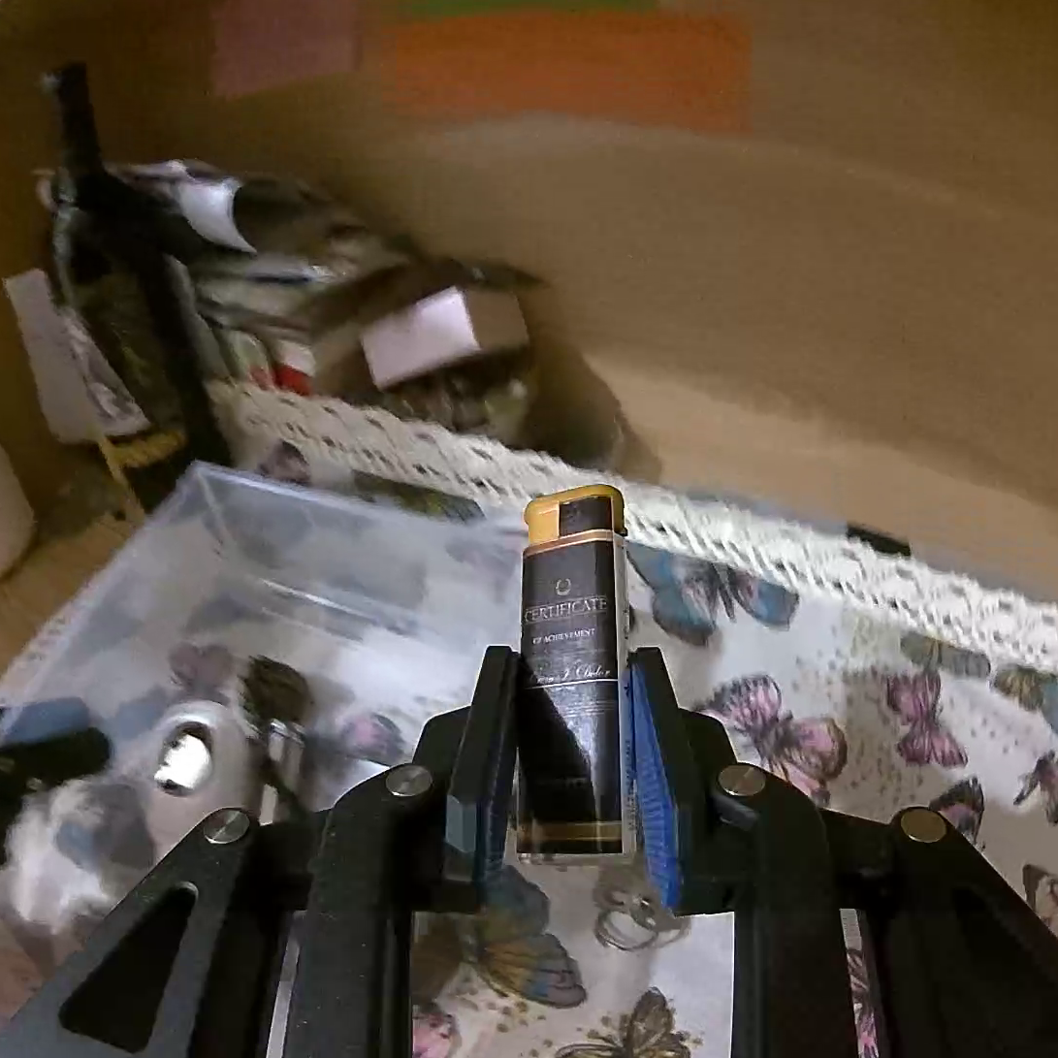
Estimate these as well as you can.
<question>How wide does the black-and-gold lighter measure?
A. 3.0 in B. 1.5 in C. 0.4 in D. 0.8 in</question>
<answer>D.</answer>
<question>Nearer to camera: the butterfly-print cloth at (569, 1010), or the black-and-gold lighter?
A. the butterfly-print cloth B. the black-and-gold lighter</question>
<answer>B.</answer>
